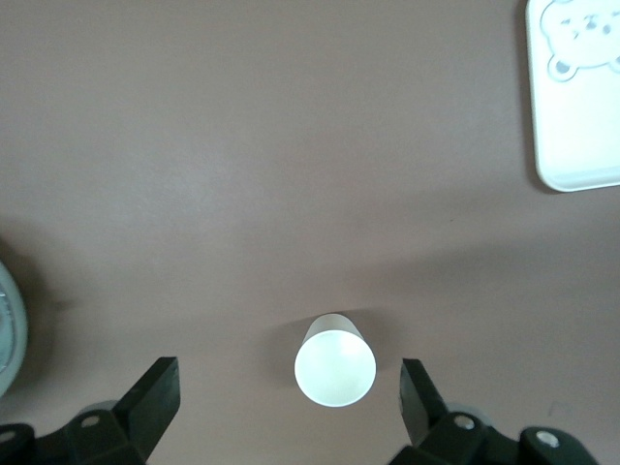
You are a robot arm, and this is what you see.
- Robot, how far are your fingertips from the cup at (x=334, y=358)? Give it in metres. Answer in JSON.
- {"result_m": 0.192}
